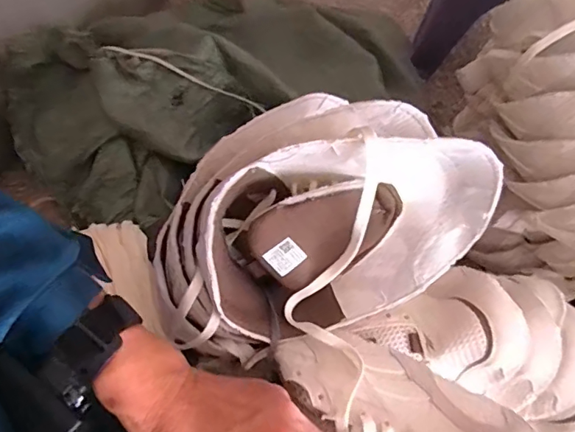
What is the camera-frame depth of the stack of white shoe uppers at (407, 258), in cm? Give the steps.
Edges: (159, 289), (501, 162)
True size across the line of sight ≈ 26.3 cm
Size in pixels = √((501 − 159)² + (289 − 162)²) = 365 px
Focal length ≈ 490 px
Distance = focal length × true size ÷ size in pixels = 490 × 26.3 ÷ 365 = 35.3 cm
